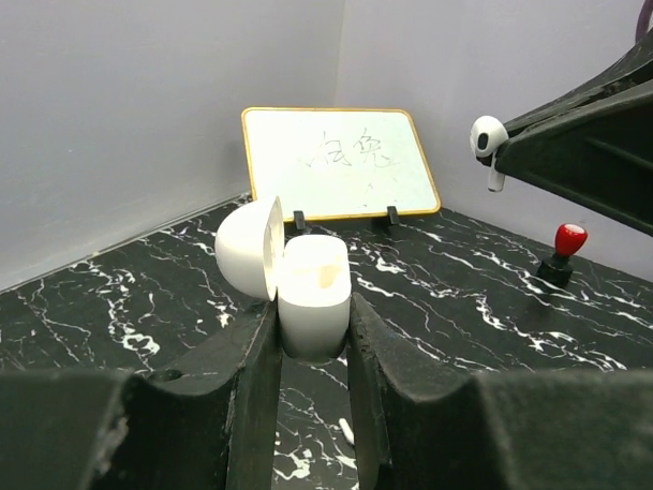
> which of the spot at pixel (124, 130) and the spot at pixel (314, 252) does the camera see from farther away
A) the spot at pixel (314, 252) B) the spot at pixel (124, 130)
B
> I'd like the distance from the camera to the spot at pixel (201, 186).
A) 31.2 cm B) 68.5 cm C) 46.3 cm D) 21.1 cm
B
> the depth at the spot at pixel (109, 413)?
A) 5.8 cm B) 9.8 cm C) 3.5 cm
C
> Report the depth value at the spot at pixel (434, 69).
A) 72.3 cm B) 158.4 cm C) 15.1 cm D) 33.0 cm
A
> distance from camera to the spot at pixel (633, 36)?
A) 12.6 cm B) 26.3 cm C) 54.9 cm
C
